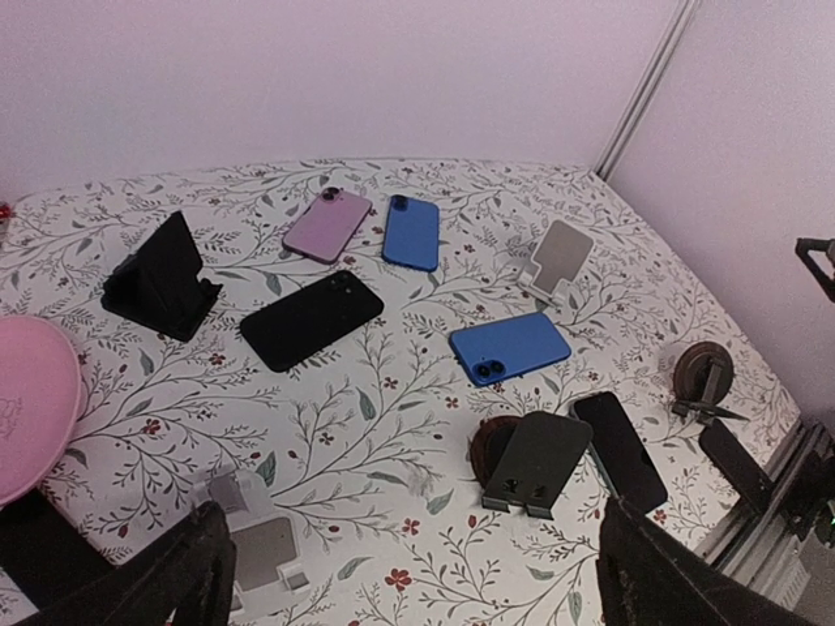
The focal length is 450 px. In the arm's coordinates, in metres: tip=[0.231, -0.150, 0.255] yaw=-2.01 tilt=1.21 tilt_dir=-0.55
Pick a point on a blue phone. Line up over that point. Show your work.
Blue phone: at (497, 351)
Where the gripper would land: (320, 604)
Error right in the picture ≈ 0.163 m
Error up in the picture ≈ 0.264 m
Picture right, in the arm's axes = (cos(yaw), sin(yaw)) = (cos(-2.01), sin(-2.01)) = (-0.425, -0.905)
Picture up, in the arm's axes = (-sin(yaw), cos(yaw)) = (0.905, -0.425)
Move = error right × picture right + error up × picture up = 0.163 × (-0.425, -0.905) + 0.264 × (0.905, -0.425) = (0.170, -0.260) m
Target = tip + move = (0.231, -0.150) + (0.170, -0.260) = (0.401, -0.410) m
Distance to move = √(0.170² + (-0.260)²) = 0.311 m
Lined up before moving (within 0.02 m)? 0.311 ≥ 0.02, so no
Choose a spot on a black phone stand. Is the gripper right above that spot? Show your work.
Black phone stand: at (154, 290)
Where the gripper would land: (320, 604)
Error right in the picture ≈ -0.178 m
Error up in the picture ≈ 0.217 m
Picture right, in the arm's axes = (cos(yaw), sin(yaw)) = (cos(-2.01), sin(-2.01)) = (-0.425, -0.905)
Picture up, in the arm's axes = (-sin(yaw), cos(yaw)) = (0.905, -0.425)
Move = error right × picture right + error up × picture up = -0.178 × (-0.425, -0.905) + 0.217 × (0.905, -0.425) = (0.272, 0.069) m
Target = tip + move = (0.231, -0.150) + (0.272, 0.069) = (0.503, -0.081) m
Distance to move = √(0.272² + 0.069²) = 0.281 m
Lined up (within 0.02 m)? 0.281 ≥ 0.02, so no
